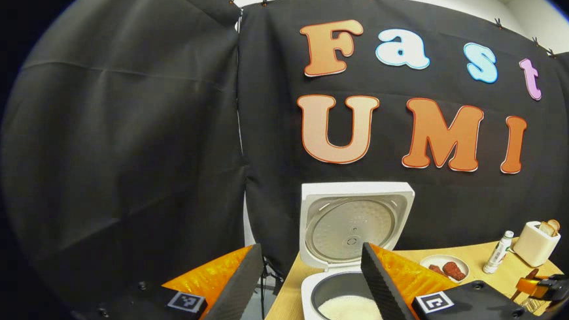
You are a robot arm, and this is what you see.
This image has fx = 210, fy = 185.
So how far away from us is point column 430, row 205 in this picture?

About 71.2 centimetres

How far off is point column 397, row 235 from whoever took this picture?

About 40.4 centimetres

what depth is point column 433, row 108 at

About 65.2 centimetres

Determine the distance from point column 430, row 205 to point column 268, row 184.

About 75.5 centimetres

